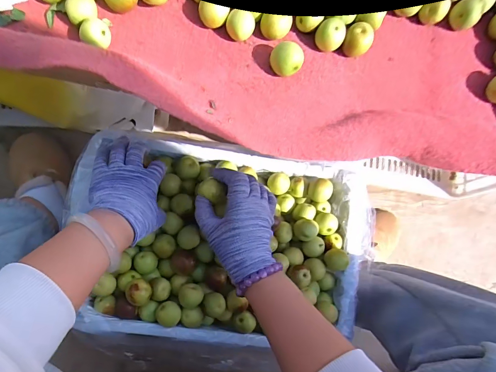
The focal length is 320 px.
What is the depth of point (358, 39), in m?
0.359
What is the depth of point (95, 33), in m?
0.328
